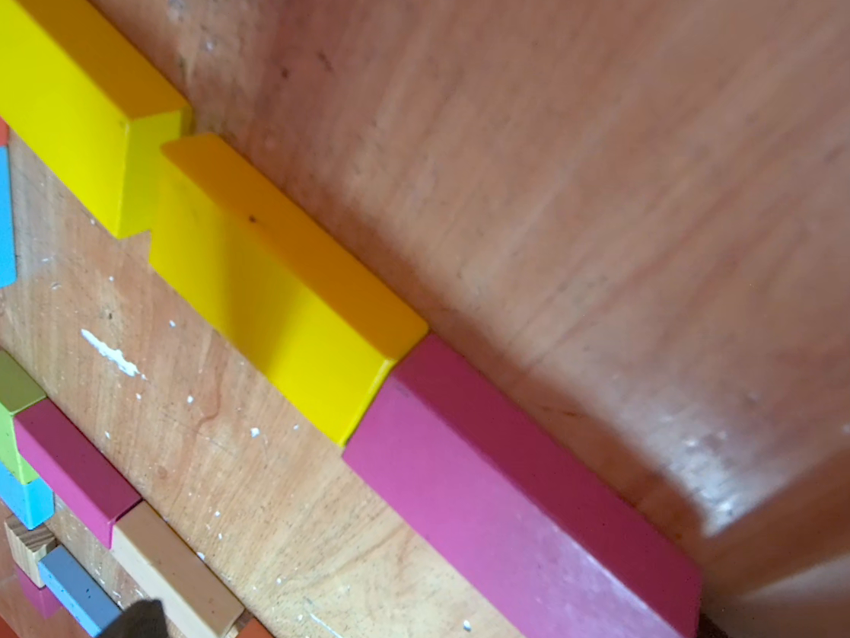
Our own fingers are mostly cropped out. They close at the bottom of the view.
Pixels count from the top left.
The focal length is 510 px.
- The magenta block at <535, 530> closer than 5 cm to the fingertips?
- yes
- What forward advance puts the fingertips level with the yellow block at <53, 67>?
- around 48 mm
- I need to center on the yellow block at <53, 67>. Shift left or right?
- left
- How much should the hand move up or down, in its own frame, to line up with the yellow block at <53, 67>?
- up by 87 mm
